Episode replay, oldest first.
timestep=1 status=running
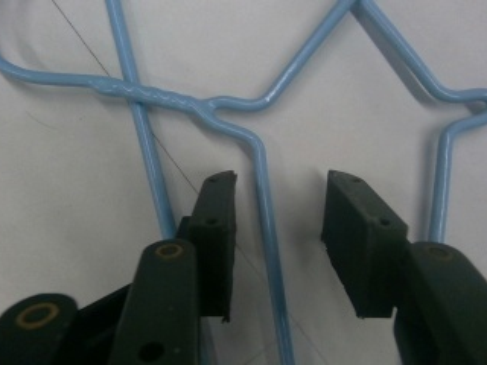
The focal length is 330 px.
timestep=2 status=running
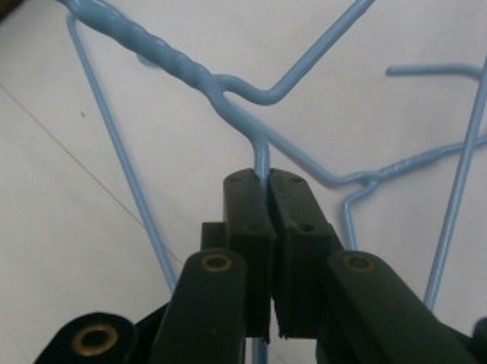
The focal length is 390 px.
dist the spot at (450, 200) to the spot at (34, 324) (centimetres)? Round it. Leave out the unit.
22

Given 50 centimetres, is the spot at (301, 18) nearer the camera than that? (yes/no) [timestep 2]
yes

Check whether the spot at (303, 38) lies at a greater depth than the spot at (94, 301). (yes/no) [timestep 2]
yes

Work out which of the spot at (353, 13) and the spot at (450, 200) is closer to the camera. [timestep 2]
spot at (450, 200)

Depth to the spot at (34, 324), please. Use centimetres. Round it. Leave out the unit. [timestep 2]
20

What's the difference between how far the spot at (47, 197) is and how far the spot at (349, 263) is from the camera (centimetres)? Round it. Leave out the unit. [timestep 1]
4

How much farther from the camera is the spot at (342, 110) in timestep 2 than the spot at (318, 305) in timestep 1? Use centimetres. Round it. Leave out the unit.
10

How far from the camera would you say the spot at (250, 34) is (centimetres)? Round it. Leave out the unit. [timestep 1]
11

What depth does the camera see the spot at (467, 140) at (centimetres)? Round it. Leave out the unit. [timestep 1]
11

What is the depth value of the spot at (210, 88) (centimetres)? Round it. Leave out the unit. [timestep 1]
11

